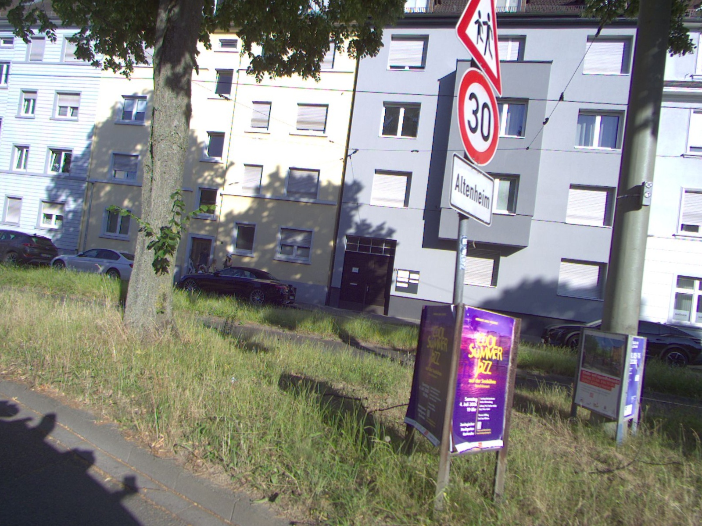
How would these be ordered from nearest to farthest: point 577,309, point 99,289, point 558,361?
point 558,361, point 99,289, point 577,309

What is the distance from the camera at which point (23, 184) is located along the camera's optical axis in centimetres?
2459

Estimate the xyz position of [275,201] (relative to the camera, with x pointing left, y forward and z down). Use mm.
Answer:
(3754, 21491, -2929)

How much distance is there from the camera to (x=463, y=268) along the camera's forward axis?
64.6 feet

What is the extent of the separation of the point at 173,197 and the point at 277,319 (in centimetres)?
580

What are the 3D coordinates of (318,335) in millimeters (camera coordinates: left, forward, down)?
(796, 10499, 1706)

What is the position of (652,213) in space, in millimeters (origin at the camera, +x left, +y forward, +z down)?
(-3296, 4832, -519)

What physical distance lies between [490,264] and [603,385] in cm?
1504

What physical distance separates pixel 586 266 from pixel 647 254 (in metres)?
15.4

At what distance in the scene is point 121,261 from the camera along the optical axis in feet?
59.4

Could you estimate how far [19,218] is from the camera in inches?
967

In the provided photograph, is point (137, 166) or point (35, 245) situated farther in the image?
point (137, 166)

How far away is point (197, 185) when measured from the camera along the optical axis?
22545mm

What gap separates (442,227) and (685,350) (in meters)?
9.28

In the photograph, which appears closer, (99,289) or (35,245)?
(99,289)

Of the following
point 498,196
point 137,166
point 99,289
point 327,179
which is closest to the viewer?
point 498,196

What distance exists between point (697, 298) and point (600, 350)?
17.1 metres

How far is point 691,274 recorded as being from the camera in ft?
58.3

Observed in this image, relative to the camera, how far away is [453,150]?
94.9 inches

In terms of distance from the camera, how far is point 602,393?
4.85 m

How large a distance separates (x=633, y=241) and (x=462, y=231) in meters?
14.0

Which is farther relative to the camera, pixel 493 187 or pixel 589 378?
pixel 589 378

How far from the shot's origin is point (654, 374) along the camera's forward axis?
9.41 m
